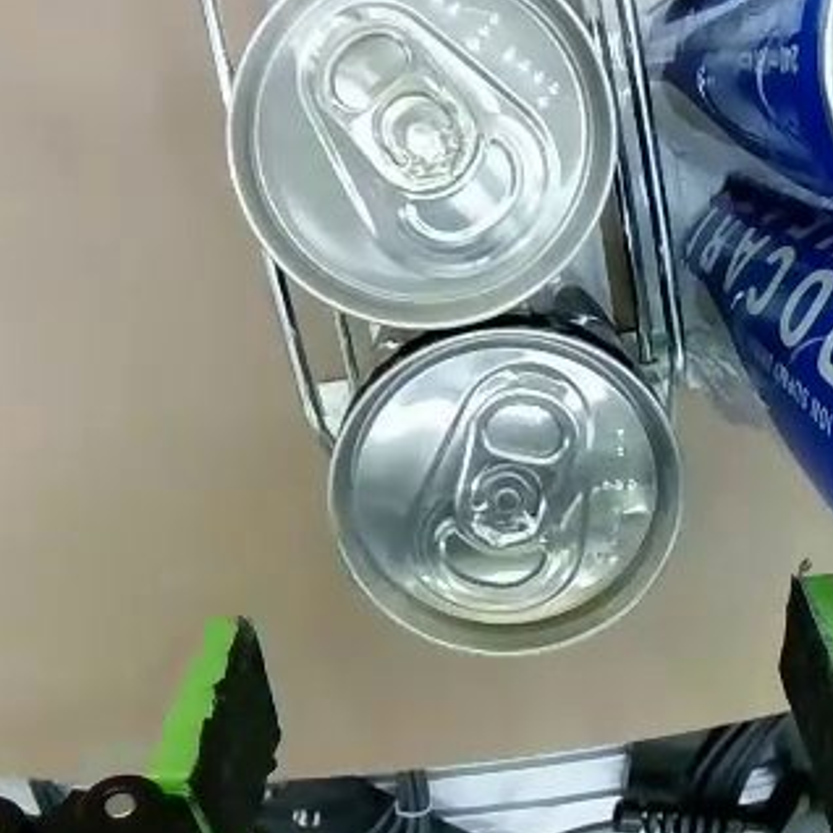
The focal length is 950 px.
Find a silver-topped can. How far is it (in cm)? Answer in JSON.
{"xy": [504, 478], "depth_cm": 13.4}
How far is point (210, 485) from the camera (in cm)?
27.2
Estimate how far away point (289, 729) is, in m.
0.29
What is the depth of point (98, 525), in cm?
27.7
